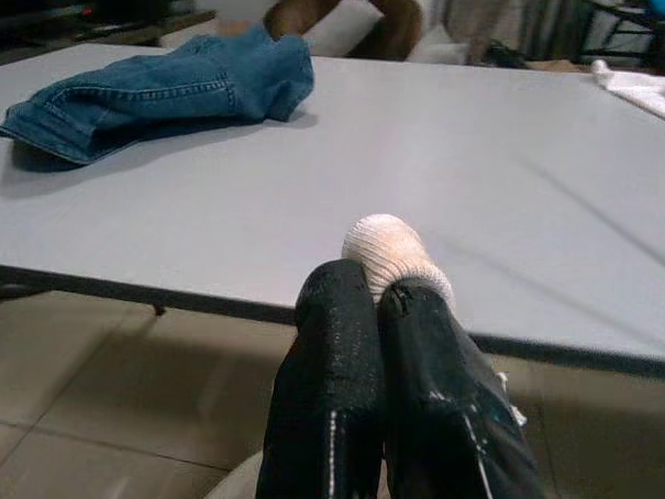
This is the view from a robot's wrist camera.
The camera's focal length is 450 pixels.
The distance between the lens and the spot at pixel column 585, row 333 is 244 mm.
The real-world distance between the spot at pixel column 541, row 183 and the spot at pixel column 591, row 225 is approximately 71 mm.
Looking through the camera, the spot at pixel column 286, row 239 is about 311 mm away.
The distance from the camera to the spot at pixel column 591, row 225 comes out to 335 mm.
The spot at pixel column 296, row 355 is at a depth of 70 mm.
